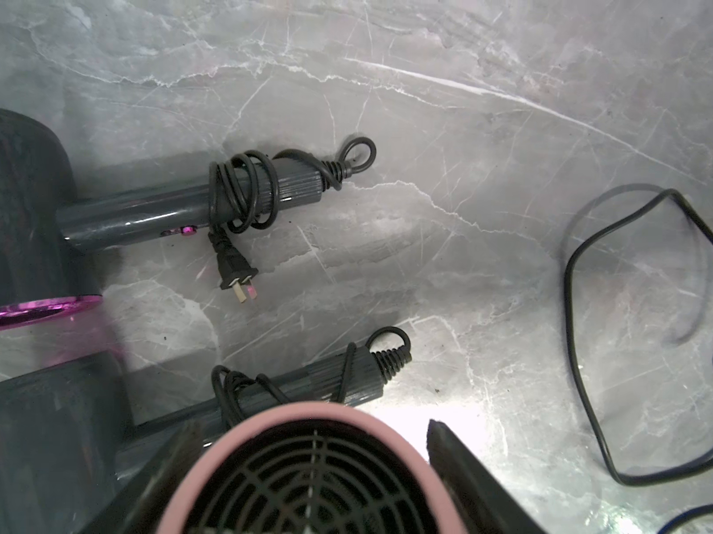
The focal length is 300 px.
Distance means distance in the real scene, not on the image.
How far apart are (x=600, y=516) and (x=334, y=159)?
349 millimetres

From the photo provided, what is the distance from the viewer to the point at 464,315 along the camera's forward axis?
257 millimetres

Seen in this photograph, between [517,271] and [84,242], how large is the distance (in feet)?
1.048

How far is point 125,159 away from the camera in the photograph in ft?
0.680

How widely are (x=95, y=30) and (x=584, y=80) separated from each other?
41.7 centimetres

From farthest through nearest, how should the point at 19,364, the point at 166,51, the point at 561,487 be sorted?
1. the point at 561,487
2. the point at 166,51
3. the point at 19,364

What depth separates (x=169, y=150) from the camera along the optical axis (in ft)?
0.704

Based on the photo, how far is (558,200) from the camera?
0.284m

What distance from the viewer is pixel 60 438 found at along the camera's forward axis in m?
0.142

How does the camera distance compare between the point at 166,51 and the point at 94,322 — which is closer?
the point at 94,322

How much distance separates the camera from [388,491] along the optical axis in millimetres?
70

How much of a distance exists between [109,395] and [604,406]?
0.377 metres

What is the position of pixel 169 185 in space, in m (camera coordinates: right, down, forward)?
(-0.120, -0.049, 0.178)

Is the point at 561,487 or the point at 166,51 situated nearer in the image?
the point at 166,51

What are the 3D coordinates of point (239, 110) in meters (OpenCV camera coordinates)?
(-0.094, -0.117, 0.229)

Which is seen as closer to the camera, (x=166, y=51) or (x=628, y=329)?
(x=166, y=51)

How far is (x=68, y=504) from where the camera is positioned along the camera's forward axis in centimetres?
14.4

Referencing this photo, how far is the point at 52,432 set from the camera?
0.140m

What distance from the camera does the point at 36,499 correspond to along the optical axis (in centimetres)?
13.6

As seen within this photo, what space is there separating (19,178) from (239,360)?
16.7cm

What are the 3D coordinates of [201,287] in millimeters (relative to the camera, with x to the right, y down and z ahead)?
(-117, 14, 213)

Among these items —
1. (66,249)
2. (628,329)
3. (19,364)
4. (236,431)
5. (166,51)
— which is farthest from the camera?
(628,329)

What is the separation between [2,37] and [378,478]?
14.40 inches
